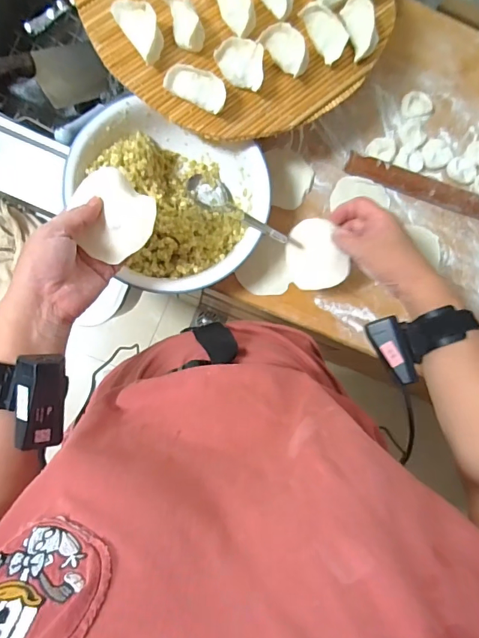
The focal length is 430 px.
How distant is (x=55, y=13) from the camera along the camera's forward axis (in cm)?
65.3

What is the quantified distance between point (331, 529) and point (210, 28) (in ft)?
1.632

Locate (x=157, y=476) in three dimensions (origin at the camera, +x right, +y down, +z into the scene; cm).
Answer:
(-5.0, 9.6, 26.2)

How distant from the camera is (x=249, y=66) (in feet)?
1.433

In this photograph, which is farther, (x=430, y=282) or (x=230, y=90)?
(x=230, y=90)

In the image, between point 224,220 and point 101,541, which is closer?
point 101,541

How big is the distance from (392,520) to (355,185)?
454mm

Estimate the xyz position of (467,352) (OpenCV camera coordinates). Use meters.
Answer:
(0.207, 0.030, 0.387)

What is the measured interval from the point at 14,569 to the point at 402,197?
1.911 ft

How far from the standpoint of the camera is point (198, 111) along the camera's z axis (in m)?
0.454

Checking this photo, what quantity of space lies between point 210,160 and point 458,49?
39.6cm

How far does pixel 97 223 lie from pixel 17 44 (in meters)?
0.494

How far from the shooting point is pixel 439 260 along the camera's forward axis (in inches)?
22.65

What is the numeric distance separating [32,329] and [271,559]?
25.3cm

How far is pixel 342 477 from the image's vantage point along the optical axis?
0.244 m

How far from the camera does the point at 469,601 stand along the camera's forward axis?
0.186 m

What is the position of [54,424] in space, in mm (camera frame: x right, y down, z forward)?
(-138, 79, 320)

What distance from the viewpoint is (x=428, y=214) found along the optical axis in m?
0.587

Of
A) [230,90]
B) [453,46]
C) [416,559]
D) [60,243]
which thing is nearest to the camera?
[416,559]

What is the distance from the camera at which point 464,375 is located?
385 mm

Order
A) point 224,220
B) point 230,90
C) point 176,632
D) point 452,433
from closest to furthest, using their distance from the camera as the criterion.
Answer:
point 176,632 → point 452,433 → point 230,90 → point 224,220

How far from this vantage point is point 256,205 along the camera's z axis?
1.637 ft

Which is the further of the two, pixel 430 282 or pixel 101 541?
pixel 430 282
